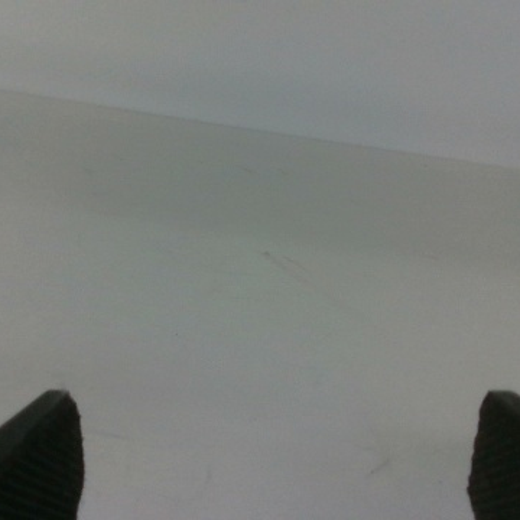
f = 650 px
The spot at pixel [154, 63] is 5 cm above the table.
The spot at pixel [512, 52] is 10 cm above the table.
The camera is 23 cm above the table.
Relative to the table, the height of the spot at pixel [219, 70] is 5 cm.
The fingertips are 14 cm off the table.
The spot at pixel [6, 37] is 5 cm above the table.
